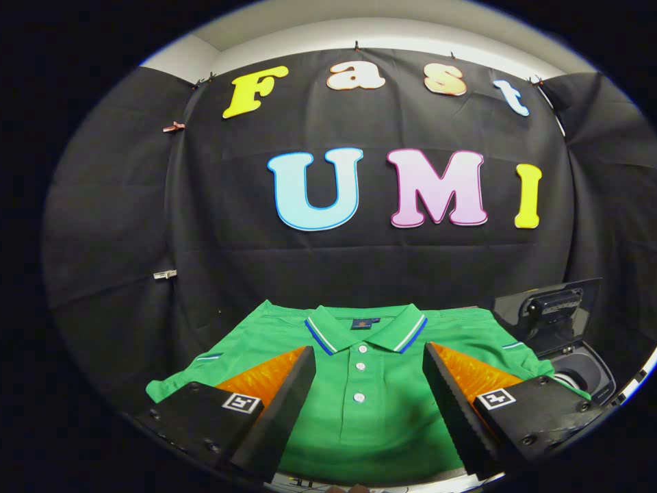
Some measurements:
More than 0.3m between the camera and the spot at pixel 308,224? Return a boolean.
true

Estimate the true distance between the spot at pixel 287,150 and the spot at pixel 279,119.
15.9cm

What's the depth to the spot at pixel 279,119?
67.9cm

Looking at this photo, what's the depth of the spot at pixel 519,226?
65.8cm

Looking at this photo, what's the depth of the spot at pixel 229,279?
82.0cm

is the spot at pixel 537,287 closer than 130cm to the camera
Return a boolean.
true

